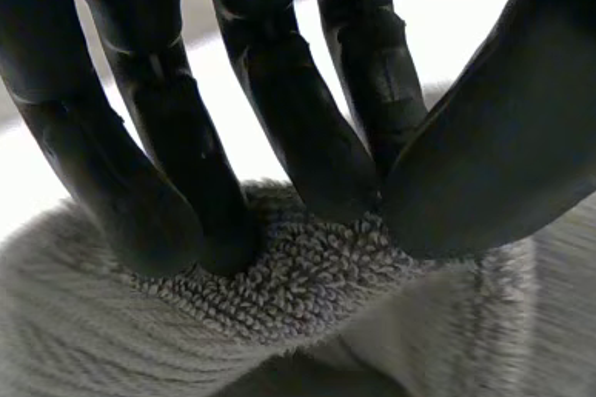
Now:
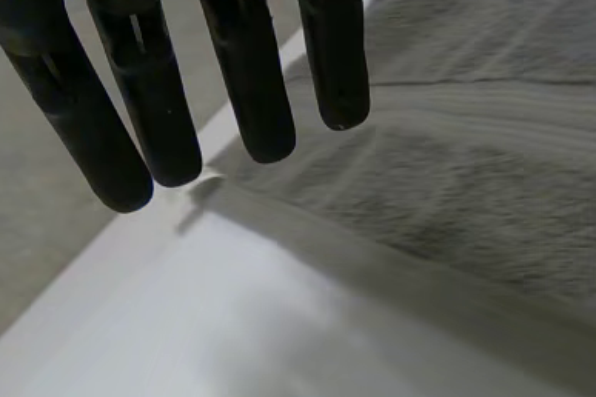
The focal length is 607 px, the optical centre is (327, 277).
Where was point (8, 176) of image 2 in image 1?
out of view
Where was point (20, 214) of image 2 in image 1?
out of view
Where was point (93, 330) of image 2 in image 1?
out of view
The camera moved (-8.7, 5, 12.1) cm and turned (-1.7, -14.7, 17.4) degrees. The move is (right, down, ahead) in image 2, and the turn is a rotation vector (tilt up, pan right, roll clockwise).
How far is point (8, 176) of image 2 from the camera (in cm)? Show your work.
Match in image 1: out of view, so can't triangulate
Depth by eye ≈ 51.0 cm
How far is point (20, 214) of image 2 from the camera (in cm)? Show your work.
Match in image 1: out of view, so can't triangulate
Depth by eye ≈ 52.2 cm
